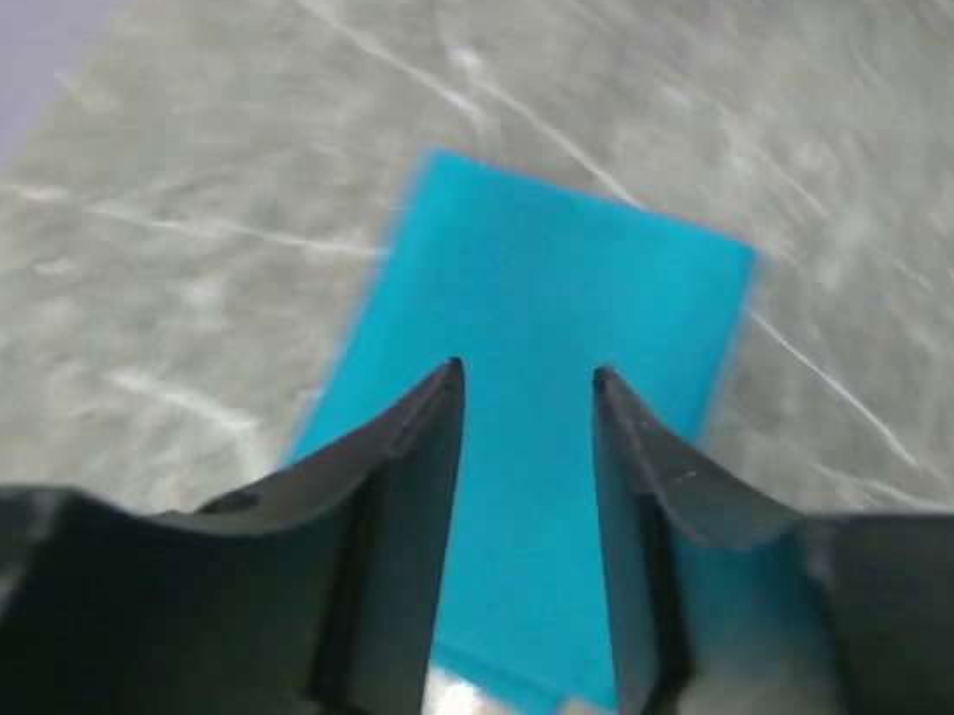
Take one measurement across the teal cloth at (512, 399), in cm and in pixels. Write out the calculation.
Physical span ≈ 24.4 cm
Edge pixels: (436, 635), (578, 195)
Span in the image = √((578 − 436)² + (635 − 195)²) = 462 px
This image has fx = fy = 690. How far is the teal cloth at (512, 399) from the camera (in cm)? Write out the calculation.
Distance from the camera = focal length × physical span / span in the image = 690 × 24.4 / 462 = 36.4 cm
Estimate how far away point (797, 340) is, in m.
0.36
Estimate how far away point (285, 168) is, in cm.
43.1
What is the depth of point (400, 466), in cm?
9.2
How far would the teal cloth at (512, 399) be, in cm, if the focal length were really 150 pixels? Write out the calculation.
Distance from the camera = focal length × physical span / span in the image = 150 × 24.4 / 462 = 7.9 cm
